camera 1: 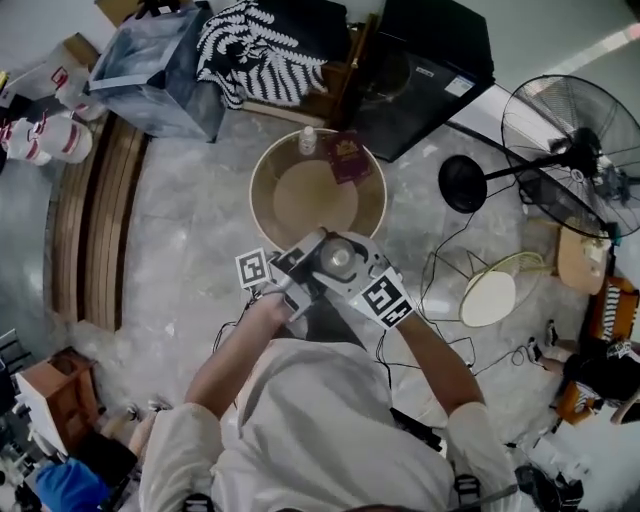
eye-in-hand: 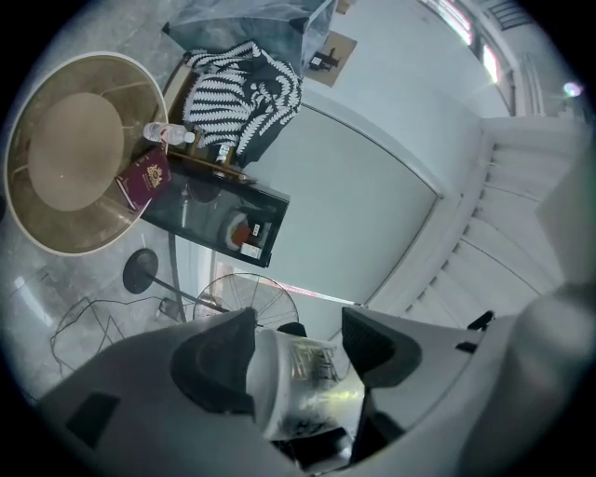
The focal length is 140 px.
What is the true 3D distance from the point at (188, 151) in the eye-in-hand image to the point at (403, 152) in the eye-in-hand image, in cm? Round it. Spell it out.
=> One hundred sixty centimetres.
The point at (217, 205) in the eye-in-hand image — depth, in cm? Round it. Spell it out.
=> Sixty-three centimetres.
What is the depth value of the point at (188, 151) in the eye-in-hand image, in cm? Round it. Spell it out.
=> Fifty-eight centimetres.
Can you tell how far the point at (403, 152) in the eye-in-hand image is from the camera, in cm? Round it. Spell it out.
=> Ninety-four centimetres.
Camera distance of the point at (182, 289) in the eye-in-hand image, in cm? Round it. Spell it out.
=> One hundred thirty-eight centimetres.
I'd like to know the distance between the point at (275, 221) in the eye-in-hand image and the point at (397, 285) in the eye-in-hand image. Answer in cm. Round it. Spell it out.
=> One hundred seventy-three centimetres.
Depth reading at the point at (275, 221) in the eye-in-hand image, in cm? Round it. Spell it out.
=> Sixty-seven centimetres.
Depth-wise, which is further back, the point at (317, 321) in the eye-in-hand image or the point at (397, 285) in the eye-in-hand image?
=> The point at (317, 321) in the eye-in-hand image.
